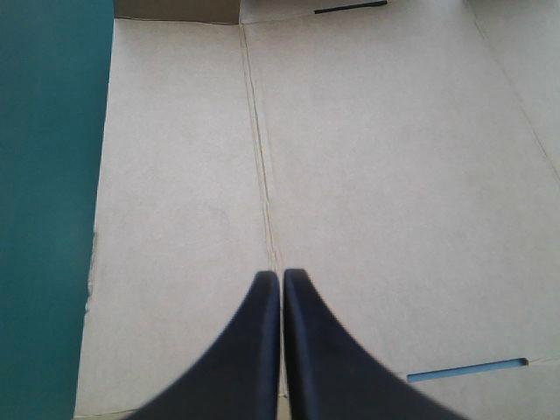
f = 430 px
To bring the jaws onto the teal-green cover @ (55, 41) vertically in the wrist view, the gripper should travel 5.8 centimeters up.
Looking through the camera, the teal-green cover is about 34.8 centimeters away.
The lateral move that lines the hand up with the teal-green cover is 17.5 centimeters to the left.
